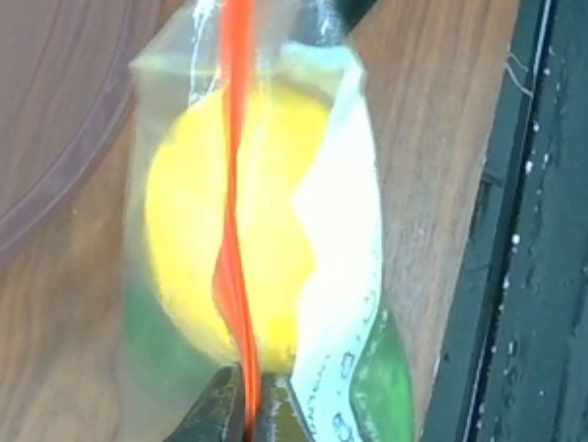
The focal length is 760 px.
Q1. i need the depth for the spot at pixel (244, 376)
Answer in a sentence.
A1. From the viewpoint of this photo, the spot at pixel (244, 376) is 13.5 cm away.

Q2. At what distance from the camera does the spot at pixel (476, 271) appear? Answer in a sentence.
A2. The spot at pixel (476, 271) lies at roughly 40.2 cm from the camera.

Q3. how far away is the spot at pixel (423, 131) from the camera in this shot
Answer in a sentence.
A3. Along the camera's viewing axis, the spot at pixel (423, 131) is 41.7 cm out.

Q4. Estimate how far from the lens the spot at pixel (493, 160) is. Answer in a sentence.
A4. The spot at pixel (493, 160) has a depth from the camera of 41.7 cm.

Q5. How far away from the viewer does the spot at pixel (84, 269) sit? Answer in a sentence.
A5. In this image, the depth of the spot at pixel (84, 269) is roughly 38.4 cm.

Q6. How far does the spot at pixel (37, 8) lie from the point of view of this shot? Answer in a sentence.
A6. The spot at pixel (37, 8) lies at roughly 41.2 cm from the camera.

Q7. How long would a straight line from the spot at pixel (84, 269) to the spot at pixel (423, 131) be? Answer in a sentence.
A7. The distance of the spot at pixel (84, 269) from the spot at pixel (423, 131) is about 19.4 cm.

